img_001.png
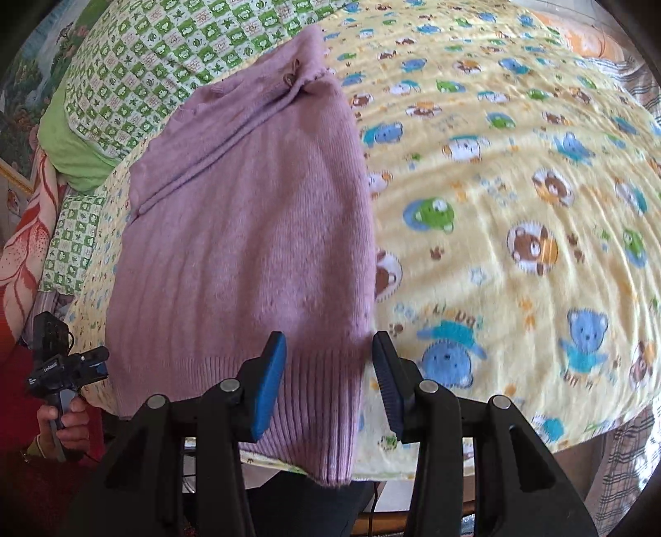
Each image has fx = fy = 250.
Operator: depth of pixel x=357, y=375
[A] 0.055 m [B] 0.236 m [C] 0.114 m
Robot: C
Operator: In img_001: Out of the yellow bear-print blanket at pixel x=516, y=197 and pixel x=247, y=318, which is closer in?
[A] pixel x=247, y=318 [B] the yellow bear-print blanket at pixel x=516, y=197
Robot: B
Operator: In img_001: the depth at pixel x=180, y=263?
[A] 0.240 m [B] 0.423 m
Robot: A
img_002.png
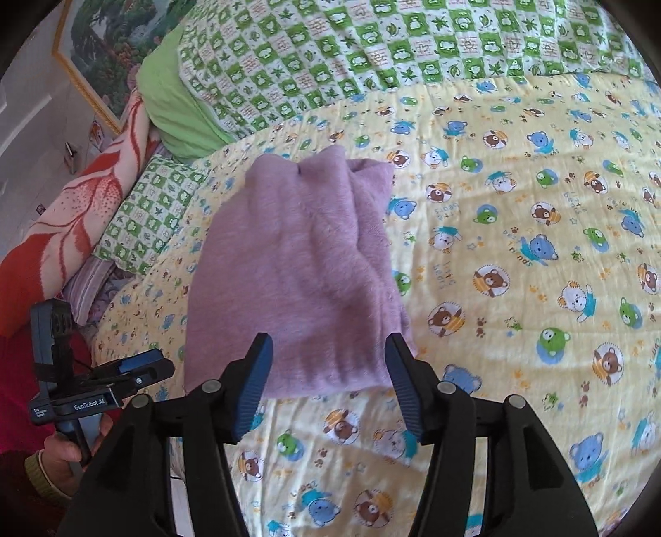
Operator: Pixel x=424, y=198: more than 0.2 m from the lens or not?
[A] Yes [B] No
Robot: A
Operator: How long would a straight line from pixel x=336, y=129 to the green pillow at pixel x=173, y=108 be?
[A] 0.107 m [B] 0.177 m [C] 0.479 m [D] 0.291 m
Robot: C
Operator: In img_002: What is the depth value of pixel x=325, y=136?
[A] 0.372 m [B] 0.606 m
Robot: A
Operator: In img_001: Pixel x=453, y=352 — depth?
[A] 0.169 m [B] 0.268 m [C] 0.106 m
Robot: C
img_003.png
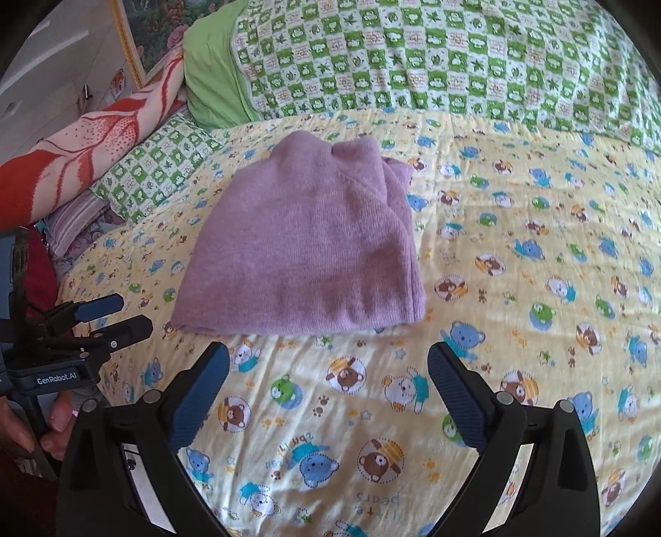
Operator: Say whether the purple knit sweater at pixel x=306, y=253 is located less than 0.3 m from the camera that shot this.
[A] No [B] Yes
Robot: B
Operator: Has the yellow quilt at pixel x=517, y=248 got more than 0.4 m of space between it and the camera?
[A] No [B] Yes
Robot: A
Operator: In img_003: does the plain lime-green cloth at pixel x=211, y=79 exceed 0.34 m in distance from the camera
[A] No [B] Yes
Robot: B
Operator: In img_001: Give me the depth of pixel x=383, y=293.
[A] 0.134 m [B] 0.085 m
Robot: A
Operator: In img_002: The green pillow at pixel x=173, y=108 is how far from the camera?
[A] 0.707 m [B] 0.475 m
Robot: B
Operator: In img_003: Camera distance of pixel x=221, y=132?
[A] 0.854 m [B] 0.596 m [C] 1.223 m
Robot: B
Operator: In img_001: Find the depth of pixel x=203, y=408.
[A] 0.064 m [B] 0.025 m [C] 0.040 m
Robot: A
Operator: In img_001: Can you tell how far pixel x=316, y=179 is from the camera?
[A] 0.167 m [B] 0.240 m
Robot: A
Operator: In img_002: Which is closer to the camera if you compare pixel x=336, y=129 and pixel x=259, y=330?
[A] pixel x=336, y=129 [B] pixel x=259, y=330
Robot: B
